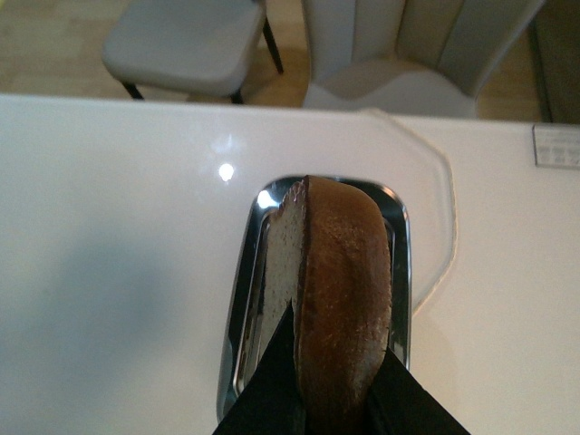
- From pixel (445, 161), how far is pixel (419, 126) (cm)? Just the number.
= 7.4
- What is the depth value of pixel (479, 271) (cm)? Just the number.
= 49.8
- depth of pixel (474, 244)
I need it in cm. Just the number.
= 51.2
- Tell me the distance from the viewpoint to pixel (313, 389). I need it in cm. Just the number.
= 6.3
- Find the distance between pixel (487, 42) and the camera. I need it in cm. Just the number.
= 80.8
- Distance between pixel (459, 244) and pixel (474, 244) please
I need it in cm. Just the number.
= 2.0
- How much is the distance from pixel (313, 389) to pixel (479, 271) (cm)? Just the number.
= 50.8
